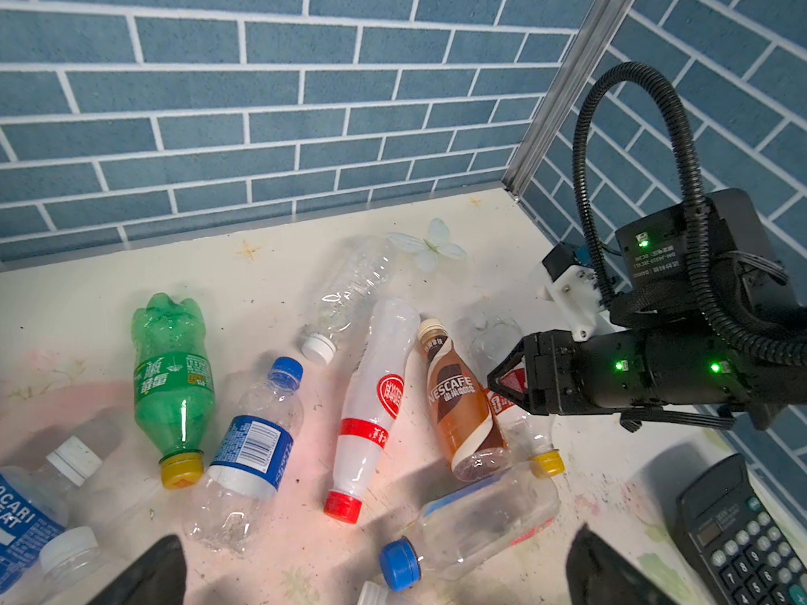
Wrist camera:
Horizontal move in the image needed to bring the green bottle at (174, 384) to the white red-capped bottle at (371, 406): right.
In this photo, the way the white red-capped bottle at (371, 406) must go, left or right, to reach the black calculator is right.
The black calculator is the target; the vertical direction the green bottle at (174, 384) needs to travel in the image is down.
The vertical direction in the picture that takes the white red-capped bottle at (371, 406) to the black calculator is down.
